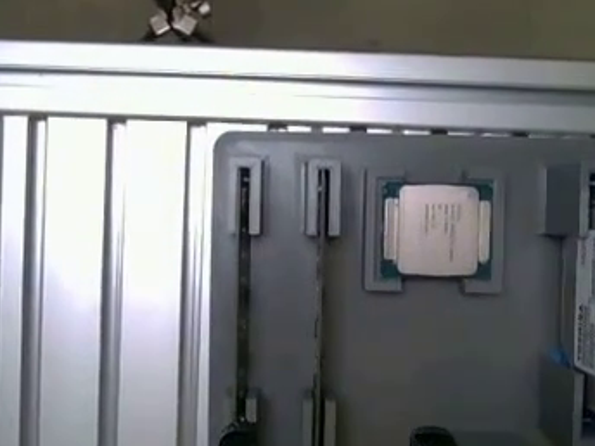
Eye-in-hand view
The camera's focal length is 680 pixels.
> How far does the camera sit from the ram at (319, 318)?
The depth is 0.322 m.
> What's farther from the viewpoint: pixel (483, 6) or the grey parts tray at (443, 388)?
Pixel (483, 6) is more distant.
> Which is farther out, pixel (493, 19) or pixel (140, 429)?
Pixel (493, 19) is the more distant one.
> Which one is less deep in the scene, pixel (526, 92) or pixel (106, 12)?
Looks like pixel (526, 92).
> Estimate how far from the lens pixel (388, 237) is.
0.317 m or so.
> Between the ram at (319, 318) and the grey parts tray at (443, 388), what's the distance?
Close to 0.070 m.
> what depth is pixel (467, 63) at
About 0.339 m from the camera.
